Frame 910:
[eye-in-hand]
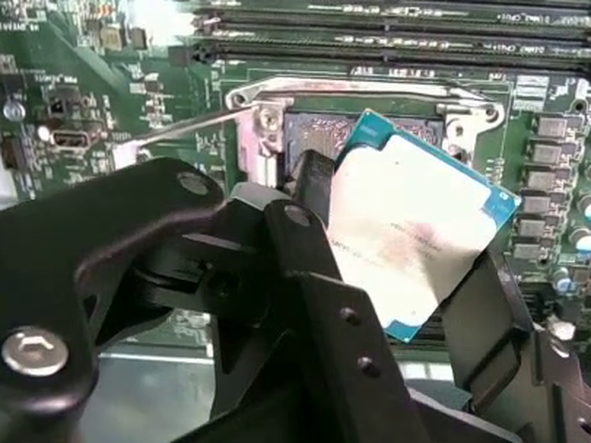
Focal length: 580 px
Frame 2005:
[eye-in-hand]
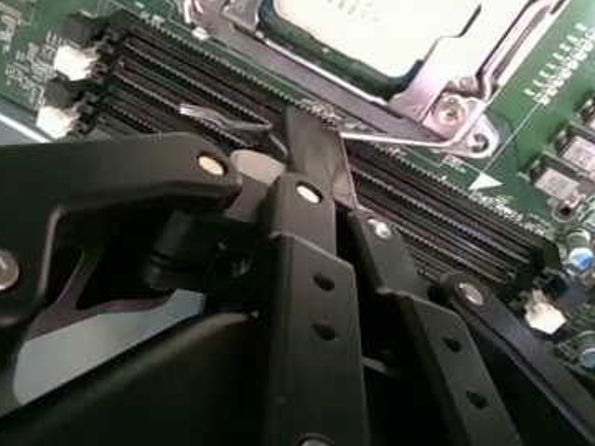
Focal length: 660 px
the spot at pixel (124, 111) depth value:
19.1 cm
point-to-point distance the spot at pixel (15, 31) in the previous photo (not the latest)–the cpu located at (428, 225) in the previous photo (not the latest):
17.1 cm
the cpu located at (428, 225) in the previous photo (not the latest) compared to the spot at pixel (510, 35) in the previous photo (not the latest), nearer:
the cpu located at (428, 225) in the previous photo (not the latest)
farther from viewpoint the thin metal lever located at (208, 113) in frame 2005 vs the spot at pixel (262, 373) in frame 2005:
the thin metal lever located at (208, 113) in frame 2005
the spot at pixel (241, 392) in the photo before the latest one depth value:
9.8 cm
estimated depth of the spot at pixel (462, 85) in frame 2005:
16.8 cm
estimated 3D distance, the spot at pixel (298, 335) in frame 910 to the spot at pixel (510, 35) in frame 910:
15.7 cm
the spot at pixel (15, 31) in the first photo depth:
22.5 cm
